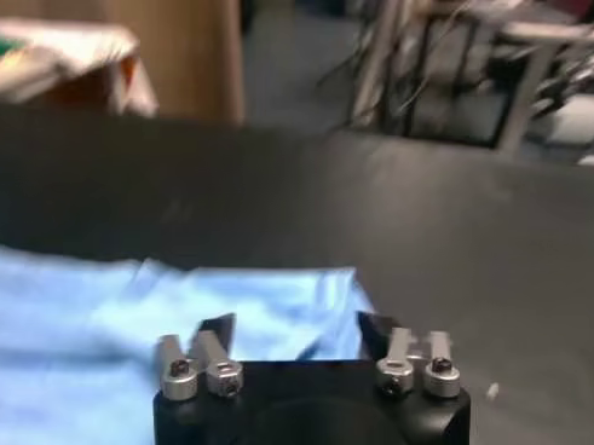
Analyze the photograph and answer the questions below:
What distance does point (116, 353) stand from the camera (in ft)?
0.870

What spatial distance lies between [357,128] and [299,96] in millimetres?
795

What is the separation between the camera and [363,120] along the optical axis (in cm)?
255.8

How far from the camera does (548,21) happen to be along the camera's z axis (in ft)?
4.478

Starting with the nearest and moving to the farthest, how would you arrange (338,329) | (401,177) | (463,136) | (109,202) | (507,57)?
(338,329), (109,202), (401,177), (463,136), (507,57)

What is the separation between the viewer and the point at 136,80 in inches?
49.36

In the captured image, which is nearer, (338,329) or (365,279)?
(338,329)

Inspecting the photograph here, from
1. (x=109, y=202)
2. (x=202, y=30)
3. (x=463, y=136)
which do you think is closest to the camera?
(x=109, y=202)

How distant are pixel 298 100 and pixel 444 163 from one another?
2685 mm

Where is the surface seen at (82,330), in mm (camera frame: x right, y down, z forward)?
(-153, 77, 275)

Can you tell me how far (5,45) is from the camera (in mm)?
887

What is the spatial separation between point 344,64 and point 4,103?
10.963ft

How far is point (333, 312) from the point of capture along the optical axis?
305 millimetres

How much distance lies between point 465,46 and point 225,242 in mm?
3448

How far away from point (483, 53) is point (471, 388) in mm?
3937

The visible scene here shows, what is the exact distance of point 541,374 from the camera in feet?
0.937

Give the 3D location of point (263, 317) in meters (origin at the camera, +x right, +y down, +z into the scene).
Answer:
(-0.026, 0.071, 0.295)

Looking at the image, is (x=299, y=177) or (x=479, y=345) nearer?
(x=479, y=345)

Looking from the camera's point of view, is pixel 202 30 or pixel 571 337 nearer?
pixel 571 337

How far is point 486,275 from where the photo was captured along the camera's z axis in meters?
0.366

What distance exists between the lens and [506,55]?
10.801 feet

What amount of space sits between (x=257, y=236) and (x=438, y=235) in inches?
7.23

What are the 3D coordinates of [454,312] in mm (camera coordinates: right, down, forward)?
(128, 74, 329)
